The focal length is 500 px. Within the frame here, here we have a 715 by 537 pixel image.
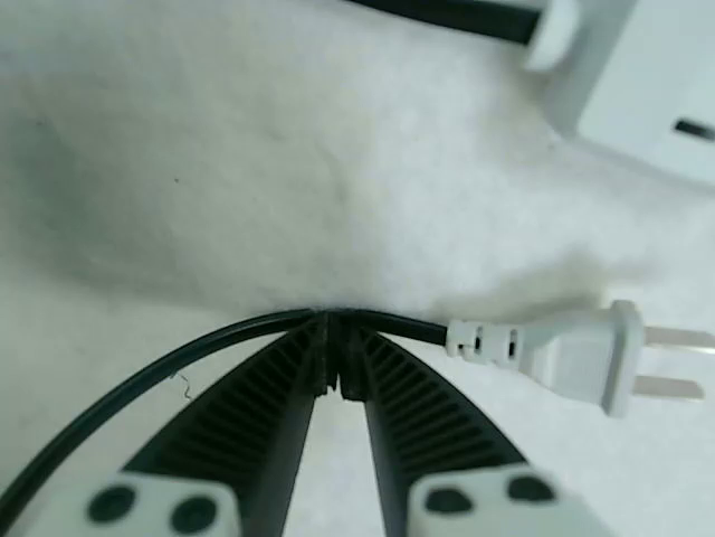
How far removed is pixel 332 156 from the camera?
0.124 meters

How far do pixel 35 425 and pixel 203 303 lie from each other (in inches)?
3.18

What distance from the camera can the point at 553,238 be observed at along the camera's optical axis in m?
0.135

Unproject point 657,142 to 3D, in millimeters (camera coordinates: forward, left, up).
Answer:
(103, -59, 26)

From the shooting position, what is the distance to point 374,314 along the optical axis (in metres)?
0.145

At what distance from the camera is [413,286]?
143mm

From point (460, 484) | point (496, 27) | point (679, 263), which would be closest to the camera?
point (460, 484)

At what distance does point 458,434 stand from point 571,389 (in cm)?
5.7

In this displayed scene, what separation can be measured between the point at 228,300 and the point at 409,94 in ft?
0.252

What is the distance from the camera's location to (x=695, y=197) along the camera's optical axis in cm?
12.9

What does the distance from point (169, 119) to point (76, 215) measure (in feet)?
0.118

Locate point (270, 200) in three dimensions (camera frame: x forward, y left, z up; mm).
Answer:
(130, 25, 18)

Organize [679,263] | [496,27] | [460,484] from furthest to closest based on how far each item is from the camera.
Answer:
[679,263]
[496,27]
[460,484]

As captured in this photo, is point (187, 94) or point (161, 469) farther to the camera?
point (187, 94)

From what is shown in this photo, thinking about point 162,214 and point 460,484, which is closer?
point 460,484

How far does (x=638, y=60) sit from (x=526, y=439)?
0.119 metres

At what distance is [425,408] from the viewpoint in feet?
0.323

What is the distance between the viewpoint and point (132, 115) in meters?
0.120

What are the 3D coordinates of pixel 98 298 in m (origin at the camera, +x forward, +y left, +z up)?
(0.145, 0.077, -0.008)

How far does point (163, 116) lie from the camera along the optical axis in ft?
0.394

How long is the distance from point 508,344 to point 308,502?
9.9cm

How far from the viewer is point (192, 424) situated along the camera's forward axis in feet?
0.305

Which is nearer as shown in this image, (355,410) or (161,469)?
(161,469)
